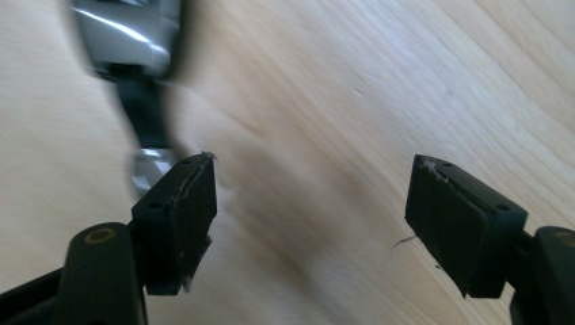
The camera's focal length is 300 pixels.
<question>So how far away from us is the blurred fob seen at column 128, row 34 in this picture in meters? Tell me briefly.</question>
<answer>Depth: 0.099 metres.</answer>
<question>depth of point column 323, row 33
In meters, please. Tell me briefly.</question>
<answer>About 0.111 metres.</answer>
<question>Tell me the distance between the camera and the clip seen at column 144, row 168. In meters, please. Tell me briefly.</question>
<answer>Roughly 0.118 metres.</answer>
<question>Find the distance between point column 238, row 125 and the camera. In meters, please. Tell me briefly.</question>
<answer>Maybe 0.117 metres.</answer>
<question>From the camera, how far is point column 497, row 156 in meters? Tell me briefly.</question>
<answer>Approximately 0.123 metres.</answer>
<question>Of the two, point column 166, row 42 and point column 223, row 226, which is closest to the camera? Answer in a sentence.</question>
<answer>Point column 166, row 42 is closest.</answer>
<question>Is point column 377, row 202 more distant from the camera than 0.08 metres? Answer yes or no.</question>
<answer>Yes</answer>
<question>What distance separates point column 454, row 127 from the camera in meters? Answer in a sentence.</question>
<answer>I'd say 0.120 metres.</answer>
